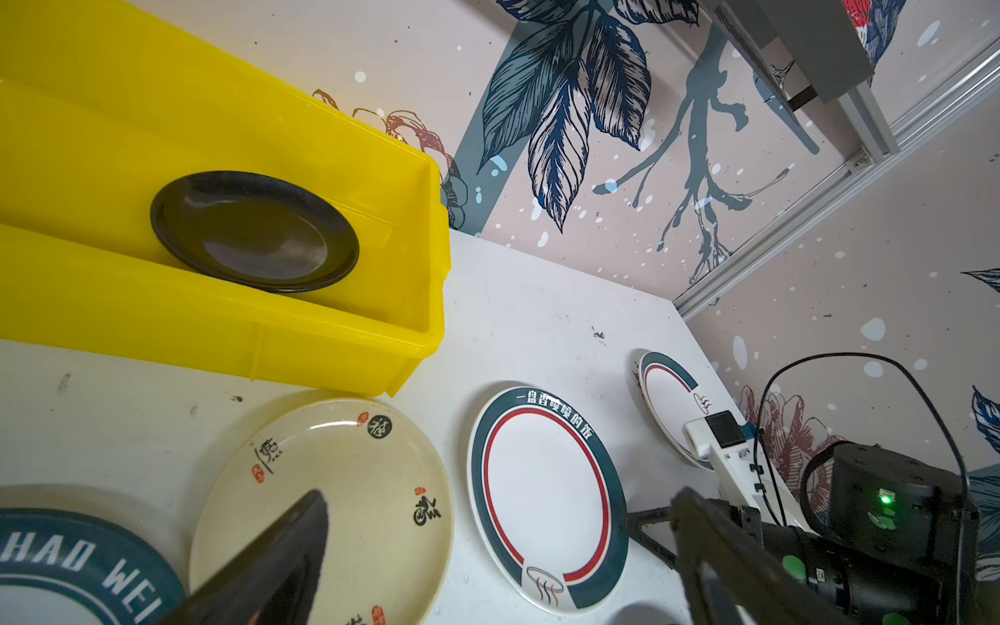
1. Which is positioned closer to the gripper's fingertips, the stamped cream plate at (349, 448) or the yellow plastic bin at (130, 107)?
stamped cream plate
2. Relative to the gripper, is the black plate at (258, 233) on the right or the left in this photo?
left
3. Is the black plate at (258, 233) down or up from the yellow plastic bin at (130, 107) as it appears in the image?
down
